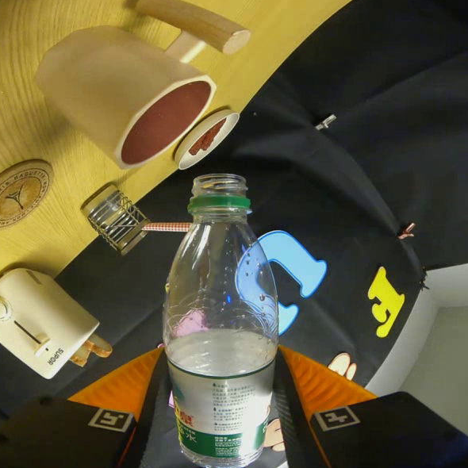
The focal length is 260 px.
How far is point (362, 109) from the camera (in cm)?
85.4
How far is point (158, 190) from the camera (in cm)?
73.5
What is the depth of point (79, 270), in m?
0.598
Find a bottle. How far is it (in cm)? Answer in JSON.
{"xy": [220, 319], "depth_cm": 10.2}
